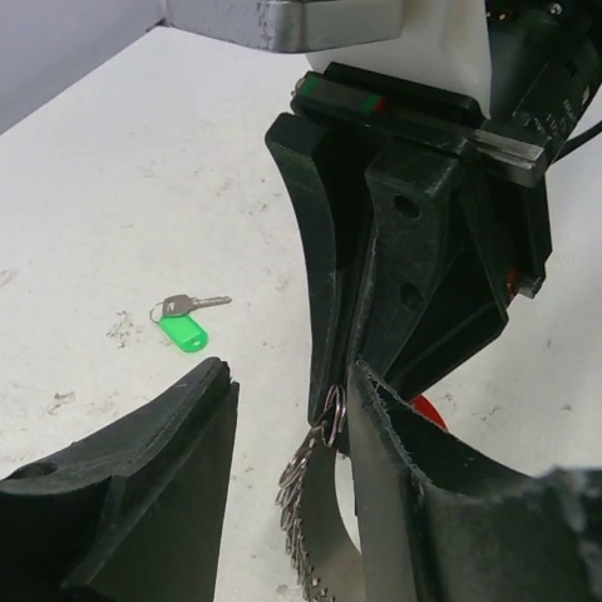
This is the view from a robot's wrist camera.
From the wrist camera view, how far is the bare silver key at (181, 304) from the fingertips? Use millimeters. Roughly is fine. 291
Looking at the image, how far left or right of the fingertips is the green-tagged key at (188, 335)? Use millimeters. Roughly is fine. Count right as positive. -83
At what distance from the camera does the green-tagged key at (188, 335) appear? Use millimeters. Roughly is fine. 401
